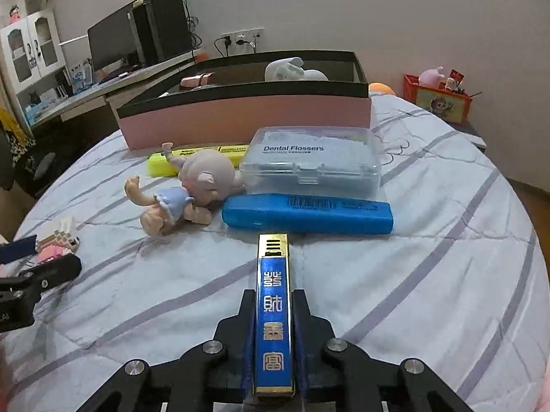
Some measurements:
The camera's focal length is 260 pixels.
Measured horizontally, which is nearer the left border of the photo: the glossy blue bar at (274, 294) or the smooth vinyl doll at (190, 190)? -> The smooth vinyl doll
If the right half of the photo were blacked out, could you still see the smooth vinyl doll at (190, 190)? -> Yes
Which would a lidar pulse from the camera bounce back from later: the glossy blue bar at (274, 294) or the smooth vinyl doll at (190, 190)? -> The smooth vinyl doll
